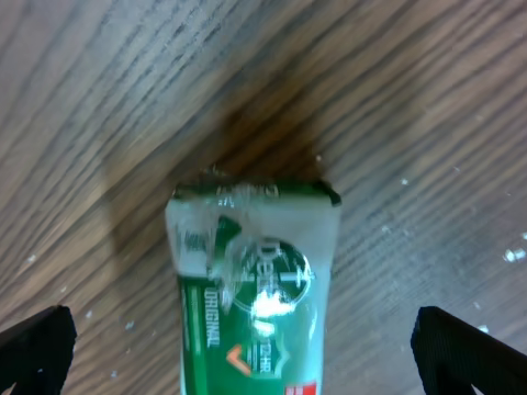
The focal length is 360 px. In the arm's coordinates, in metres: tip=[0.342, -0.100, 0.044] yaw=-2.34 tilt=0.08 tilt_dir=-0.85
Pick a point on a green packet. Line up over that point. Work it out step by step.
Green packet: pixel (253, 230)
Going straight down, the gripper lands at: (237, 280)
Gap right in the image ≈ 0.005 m
Gap up in the image ≈ 0.017 m
Image right, in the arm's axes = (cos(yaw), sin(yaw)) = (cos(-2.34), sin(-2.34)) = (-0.696, -0.718)
Image up, in the arm's axes = (-sin(yaw), cos(yaw)) = (0.718, -0.696)
Move = gap right · image right + gap up · image up = 0.005 · (-0.696, -0.718) + 0.017 · (0.718, -0.696) = (0.009, -0.015) m
Target = tip + move = (0.342, -0.100) + (0.009, -0.015) = (0.351, -0.115) m
Distance to move = √(0.009² + (-0.015)²) = 0.017 m
Lined up to begin with (within 0.02 m)? 0.017 < 0.02, so yes
